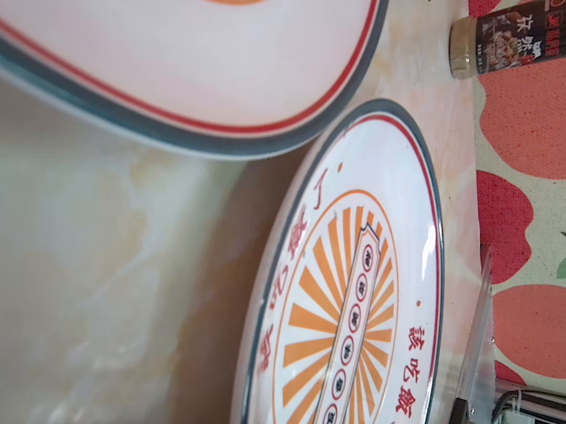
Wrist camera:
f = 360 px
In this image, the depth of the point at column 545, row 119 is roughly 40 cm.
The point at column 424, row 183 lies at roughly 19 cm from the camera.
The camera is separated from the point at column 364, row 261 by 16 cm.
The point at column 397, row 270 appears at a camera distance of 20 cm.
The camera depth at the point at column 215, row 10 is 8 cm.
The distance between the lens and the point at column 420, row 209 is 20 cm.
